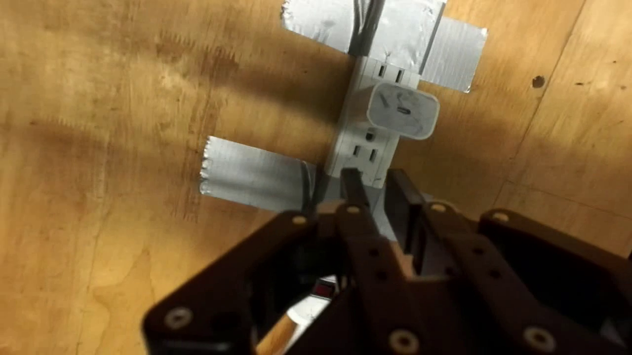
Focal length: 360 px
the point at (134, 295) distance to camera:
305 mm
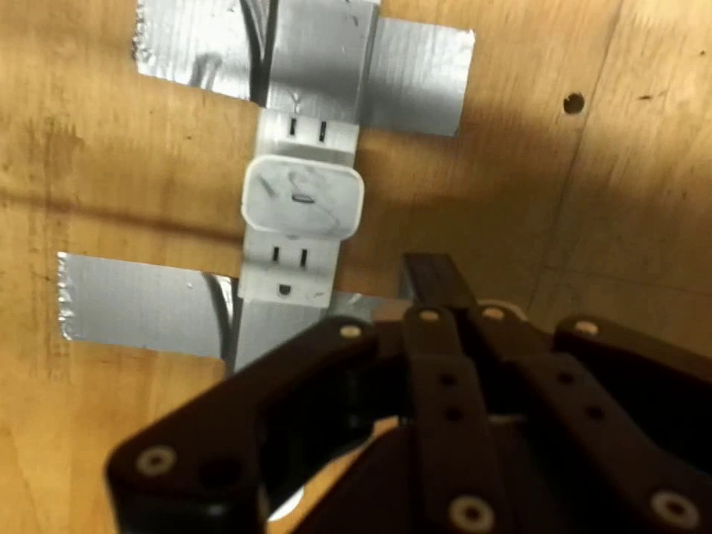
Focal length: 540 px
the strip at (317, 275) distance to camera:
249 mm
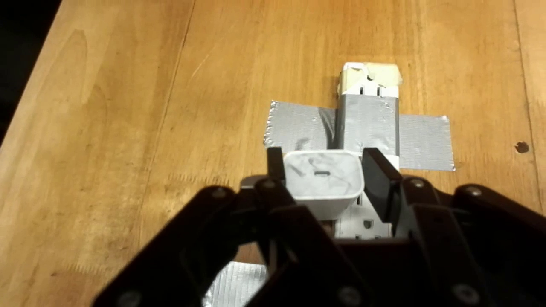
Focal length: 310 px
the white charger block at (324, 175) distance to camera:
161 mm
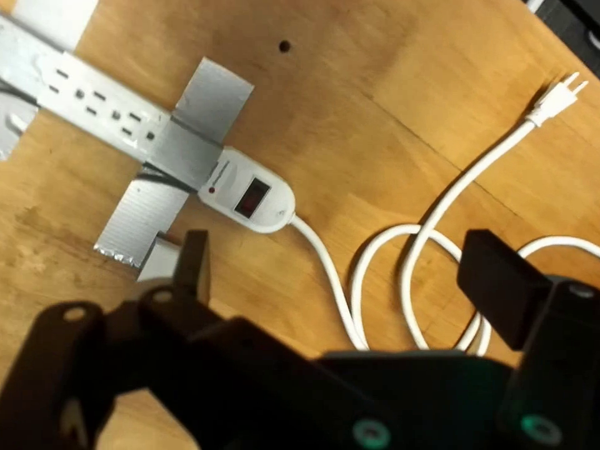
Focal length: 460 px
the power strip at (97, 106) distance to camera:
330 mm
